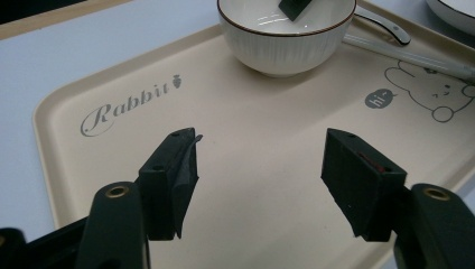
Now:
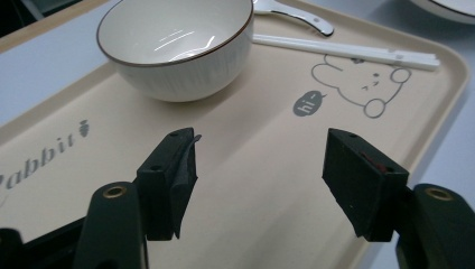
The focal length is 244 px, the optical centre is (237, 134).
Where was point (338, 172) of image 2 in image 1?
on the gripper
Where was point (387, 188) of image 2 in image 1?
on the gripper
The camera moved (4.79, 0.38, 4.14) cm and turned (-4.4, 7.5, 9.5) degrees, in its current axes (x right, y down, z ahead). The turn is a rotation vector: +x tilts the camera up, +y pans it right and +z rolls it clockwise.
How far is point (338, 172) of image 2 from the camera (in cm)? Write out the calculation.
Same point in image 1: it moves with the camera, so can't triangulate
Depth by eye ≈ 9.4 cm
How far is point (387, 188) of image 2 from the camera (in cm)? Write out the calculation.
Same point in image 1: it moves with the camera, so can't triangulate
Depth by eye ≈ 7.2 cm
